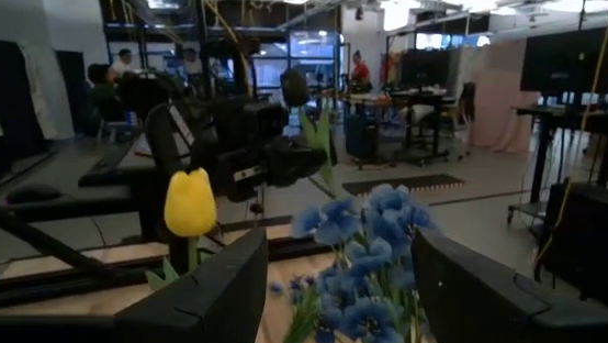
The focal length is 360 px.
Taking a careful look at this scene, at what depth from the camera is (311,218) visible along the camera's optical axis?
0.238 metres

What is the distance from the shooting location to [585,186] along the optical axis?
197.7 cm

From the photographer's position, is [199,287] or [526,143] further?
[526,143]

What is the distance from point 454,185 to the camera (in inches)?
144.28

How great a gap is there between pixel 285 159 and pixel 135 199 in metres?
0.723

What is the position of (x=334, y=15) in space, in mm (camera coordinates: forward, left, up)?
(5292, -446, 2290)

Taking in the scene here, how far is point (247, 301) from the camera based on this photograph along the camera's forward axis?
82 mm

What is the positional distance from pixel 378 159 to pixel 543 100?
2188mm

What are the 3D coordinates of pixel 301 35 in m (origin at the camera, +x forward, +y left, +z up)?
(5.281, 0.039, 1.991)

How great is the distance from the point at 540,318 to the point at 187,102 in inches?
23.95

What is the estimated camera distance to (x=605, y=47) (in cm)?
203.7

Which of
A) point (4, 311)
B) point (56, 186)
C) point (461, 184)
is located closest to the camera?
point (4, 311)

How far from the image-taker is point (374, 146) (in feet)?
15.401

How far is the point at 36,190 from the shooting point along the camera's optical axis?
96.4 centimetres

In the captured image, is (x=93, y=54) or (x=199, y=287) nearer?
(x=199, y=287)

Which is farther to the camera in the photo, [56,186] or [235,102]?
[56,186]

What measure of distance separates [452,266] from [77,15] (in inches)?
229.37

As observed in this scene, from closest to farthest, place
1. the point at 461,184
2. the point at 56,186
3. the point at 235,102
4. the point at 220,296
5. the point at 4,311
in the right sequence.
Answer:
the point at 220,296 → the point at 235,102 → the point at 4,311 → the point at 56,186 → the point at 461,184

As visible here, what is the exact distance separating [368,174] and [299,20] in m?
2.608

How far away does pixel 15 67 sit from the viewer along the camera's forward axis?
410.4 centimetres

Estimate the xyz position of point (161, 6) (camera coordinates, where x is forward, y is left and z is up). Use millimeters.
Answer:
(4657, 1835, 2132)

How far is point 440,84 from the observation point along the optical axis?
178.44 inches

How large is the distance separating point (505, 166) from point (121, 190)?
4399 millimetres
